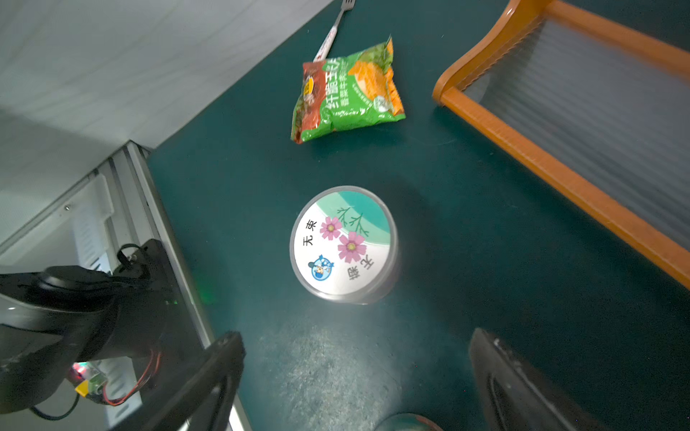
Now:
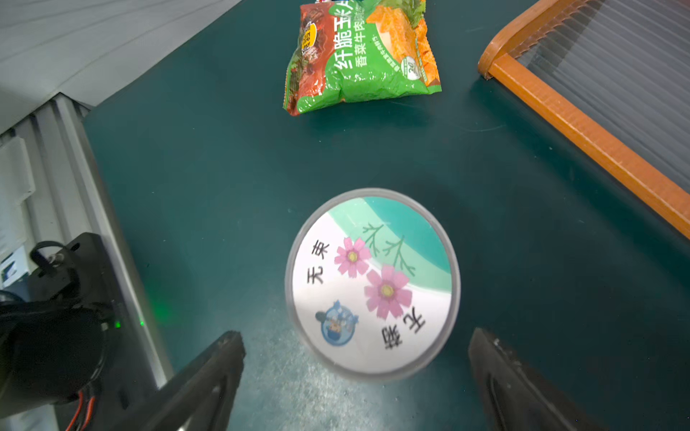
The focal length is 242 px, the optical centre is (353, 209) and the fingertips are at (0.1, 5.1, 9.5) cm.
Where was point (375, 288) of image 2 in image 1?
[344, 245]
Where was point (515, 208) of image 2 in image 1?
[463, 200]
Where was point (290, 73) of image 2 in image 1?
[295, 113]
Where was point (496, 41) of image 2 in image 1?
[442, 78]
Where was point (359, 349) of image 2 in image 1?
[334, 281]
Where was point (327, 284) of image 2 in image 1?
[315, 245]
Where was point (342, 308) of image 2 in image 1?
[324, 259]
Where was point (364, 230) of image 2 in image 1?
[338, 211]
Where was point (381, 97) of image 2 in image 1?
[362, 125]
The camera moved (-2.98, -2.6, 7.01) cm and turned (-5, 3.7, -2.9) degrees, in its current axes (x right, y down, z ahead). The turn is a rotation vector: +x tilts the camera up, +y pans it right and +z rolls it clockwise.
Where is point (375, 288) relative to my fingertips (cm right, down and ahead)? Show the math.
Match in image 1: (344, 245)
Lens distortion: small
With the camera's turn undone = (344, 245) rotated by (5, -3.7, 2.9) degrees = (327, 223)
Shift in y = 223 - 288 = -65 px
Pixels from centre = 223 - 209 = 14 px
Depth = (focal length * move down - pixels from centre * move ahead) / shift = (242 * (-2.6) - 14 * 7.01) / (-65) = (-629.2 - 98.14) / (-65) = -727.34 / (-65) = 11.2 cm
Right of the camera ≈ 1.0 cm
Down from the camera ≈ 3.4 cm
Offset = (right, down, depth) - fingertips = (1.0, 3.4, 11.2) - (0.1, 5.1, 9.5) = (0.9, -1.7, 1.7) cm
Between the fingers? no
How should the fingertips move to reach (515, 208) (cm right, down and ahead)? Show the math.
Match in image 1: (463, 200)
Lens distortion: small
With the camera's turn undone = (463, 200) rotated by (5, -3.7, 2.9) degrees = (446, 184)
Shift in x = 446 - 515 = -69 px
Pixels from centre = 446 - 353 = 93 px
Depth = (focal length * move right - pixels from centre * move ahead) / shift = (242 * (-2.98) - 93 * 7.01) / (-69) = (-721.16 - 651.93) / (-69) = -1373.09 / (-69) = 19.9 cm
Right of the camera = (x - centre x) * depth / focal length = (515 - 353) * 19.9 / 242 = 13.3 cm
Down from the camera = (y - centre y) * depth / focal length = (208 - 209) * 19.9 / 242 = -0.1 cm
Offset = (right, down, depth) - fingertips = (13.3, -0.1, 19.9) - (0.1, 5.1, 9.5) = (13.2, -5.2, 10.4) cm
Between the fingers? no
